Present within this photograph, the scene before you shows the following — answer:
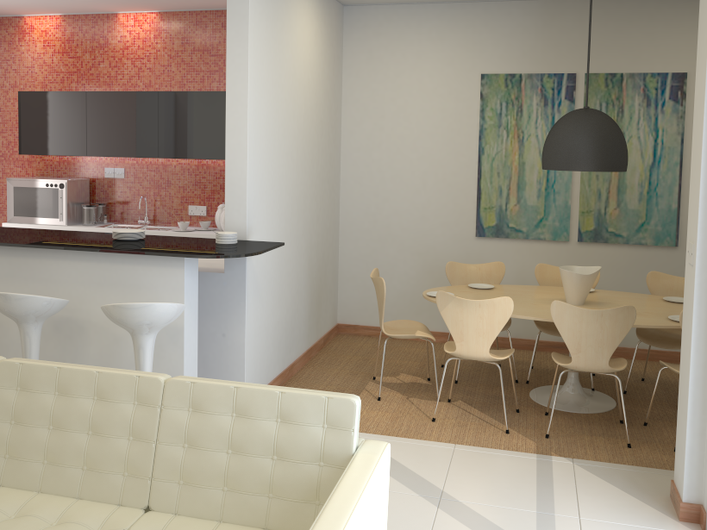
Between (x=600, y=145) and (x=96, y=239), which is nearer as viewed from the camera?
(x=96, y=239)

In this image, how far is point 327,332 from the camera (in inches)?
285

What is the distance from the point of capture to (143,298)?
4.59m

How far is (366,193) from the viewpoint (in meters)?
7.35

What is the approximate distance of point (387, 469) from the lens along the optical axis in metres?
2.94

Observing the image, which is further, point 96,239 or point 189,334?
point 96,239

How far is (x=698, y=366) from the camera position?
154 inches

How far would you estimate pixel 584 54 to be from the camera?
6.71 m

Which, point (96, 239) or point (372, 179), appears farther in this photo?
point (372, 179)

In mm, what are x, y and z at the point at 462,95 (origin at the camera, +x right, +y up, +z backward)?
(1010, 1572, -7005)

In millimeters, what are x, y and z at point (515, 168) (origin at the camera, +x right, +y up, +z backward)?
(1474, 884, -6980)

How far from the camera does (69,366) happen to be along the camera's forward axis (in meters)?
3.14

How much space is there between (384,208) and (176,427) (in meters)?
4.60

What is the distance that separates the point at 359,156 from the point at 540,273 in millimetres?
2045

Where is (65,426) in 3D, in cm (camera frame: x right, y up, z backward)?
(-116, -65, -310)

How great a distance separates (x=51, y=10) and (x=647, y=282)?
6321 mm

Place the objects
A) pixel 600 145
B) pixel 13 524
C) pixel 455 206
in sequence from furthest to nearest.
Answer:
pixel 455 206 → pixel 600 145 → pixel 13 524

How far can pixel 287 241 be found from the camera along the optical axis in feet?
19.4

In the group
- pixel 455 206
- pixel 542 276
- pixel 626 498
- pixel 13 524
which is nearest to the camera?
pixel 13 524

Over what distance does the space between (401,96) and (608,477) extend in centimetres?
395

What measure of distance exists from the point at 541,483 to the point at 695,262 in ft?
4.89

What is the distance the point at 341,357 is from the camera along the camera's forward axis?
680 centimetres

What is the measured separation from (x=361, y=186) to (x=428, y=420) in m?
2.74
